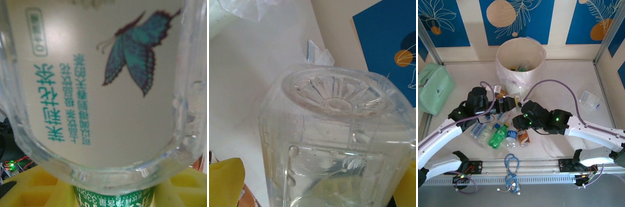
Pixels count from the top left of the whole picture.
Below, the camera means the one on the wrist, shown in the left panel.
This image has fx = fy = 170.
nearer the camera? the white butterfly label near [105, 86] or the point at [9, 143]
The white butterfly label near [105, 86]
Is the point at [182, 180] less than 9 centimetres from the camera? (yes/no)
Yes
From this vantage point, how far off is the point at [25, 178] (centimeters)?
Approximately 7 centimetres
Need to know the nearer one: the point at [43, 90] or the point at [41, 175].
The point at [43, 90]
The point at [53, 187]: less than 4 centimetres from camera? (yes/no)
No
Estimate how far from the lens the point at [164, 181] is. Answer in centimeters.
Approximately 6 centimetres
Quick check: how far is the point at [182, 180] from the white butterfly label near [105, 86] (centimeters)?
Approximately 5 centimetres
